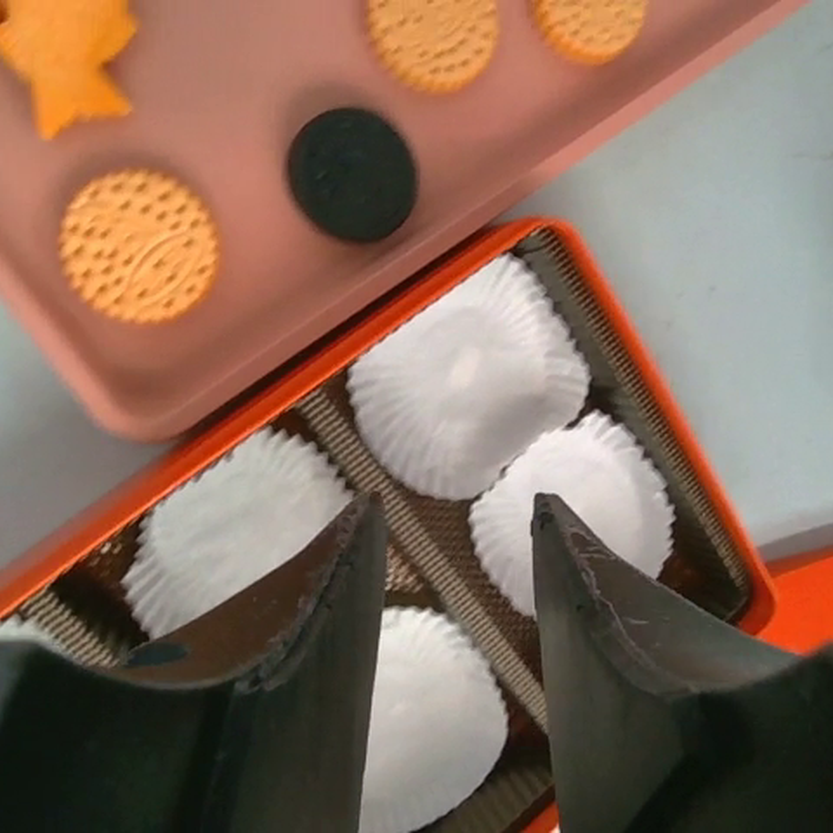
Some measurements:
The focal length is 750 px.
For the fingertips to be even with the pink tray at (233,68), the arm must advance 6.7 inches.
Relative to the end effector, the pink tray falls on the left.
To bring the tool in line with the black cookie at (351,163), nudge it left.
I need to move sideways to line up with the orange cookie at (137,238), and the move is 4.1 inches left.
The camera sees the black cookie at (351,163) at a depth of 10.2 inches.
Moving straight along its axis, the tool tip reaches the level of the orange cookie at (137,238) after 4.5 inches.
